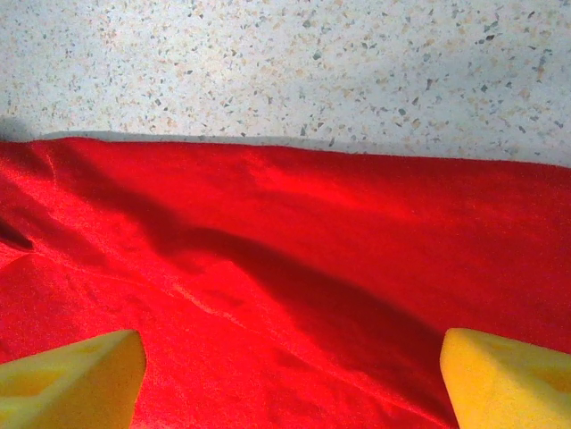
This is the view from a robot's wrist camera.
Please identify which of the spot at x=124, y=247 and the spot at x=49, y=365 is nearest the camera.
the spot at x=49, y=365
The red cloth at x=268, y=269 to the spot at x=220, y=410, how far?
9.6cm
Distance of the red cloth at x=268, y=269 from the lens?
17.2cm
